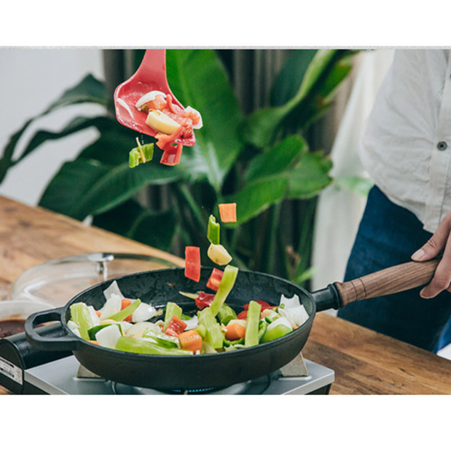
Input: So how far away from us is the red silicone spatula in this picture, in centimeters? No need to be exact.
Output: Roughly 91 cm.
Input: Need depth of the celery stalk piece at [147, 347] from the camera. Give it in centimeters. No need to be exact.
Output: About 84 cm from the camera.
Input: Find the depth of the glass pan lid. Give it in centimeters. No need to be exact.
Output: I'd estimate 108 cm.
